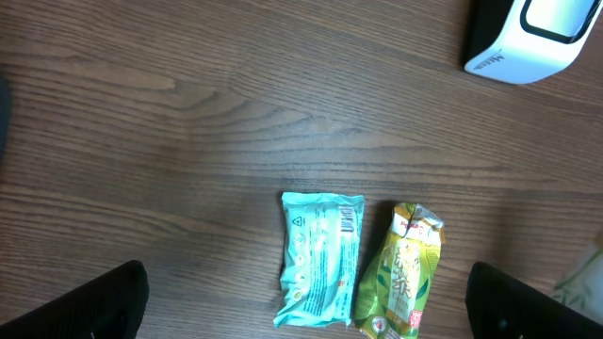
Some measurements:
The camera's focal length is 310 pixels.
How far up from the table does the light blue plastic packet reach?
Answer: 36 mm
